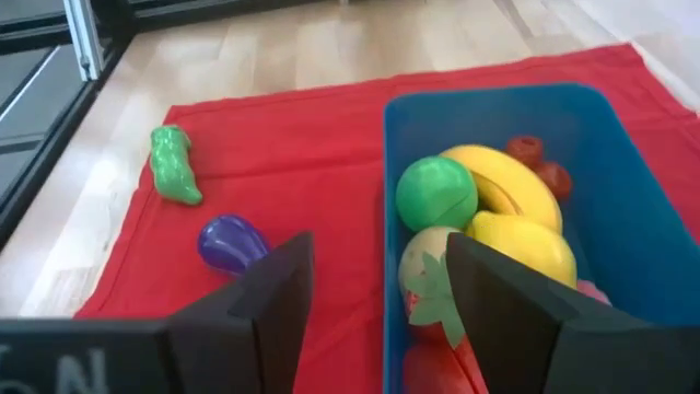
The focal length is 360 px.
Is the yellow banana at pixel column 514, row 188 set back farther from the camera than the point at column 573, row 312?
yes

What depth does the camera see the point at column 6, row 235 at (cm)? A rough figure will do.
roughly 28 cm

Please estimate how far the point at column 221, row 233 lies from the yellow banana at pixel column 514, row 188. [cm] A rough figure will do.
roughly 18 cm

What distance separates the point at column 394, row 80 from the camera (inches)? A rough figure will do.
roughly 13 in

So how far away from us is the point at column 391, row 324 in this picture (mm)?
roughly 145 mm

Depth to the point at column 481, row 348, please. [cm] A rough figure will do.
roughly 8 cm

